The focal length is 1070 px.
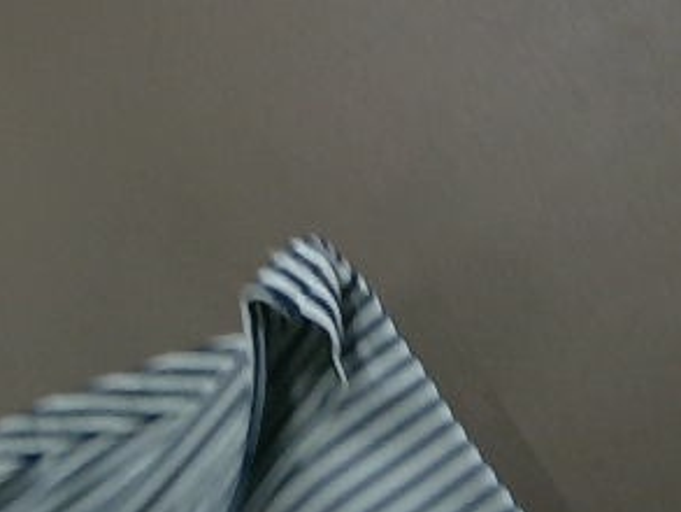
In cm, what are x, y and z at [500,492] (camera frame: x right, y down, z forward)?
(3.4, 5.0, 23.8)

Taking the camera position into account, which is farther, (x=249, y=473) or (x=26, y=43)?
(x=26, y=43)

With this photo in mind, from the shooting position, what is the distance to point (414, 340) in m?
0.262

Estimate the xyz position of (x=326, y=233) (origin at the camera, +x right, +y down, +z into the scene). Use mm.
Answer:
(-4, -6, 274)

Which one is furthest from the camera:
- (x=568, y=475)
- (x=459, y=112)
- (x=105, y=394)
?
(x=105, y=394)

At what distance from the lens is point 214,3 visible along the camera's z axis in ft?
0.973

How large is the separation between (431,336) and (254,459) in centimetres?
5.1

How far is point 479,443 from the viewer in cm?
25.2

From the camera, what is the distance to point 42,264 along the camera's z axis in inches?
12.05

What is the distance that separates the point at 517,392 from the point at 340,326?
4.3cm

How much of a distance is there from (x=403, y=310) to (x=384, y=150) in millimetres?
41

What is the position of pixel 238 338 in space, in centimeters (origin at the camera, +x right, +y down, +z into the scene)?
(-2.6, 2.1, 27.7)

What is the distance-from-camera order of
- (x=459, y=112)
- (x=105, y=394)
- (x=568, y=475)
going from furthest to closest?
(x=105, y=394)
(x=459, y=112)
(x=568, y=475)

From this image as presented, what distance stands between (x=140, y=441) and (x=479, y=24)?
5.41 inches

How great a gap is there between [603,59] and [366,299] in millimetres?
80

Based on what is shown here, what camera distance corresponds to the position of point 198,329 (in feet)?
0.933

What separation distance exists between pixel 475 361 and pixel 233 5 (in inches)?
4.67

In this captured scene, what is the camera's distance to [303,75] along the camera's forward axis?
0.928 ft

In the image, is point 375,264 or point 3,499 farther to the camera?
point 3,499

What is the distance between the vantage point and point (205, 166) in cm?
29.0

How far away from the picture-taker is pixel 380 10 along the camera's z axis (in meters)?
0.277

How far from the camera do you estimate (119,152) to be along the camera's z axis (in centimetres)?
30.1

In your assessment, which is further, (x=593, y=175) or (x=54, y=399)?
(x=54, y=399)
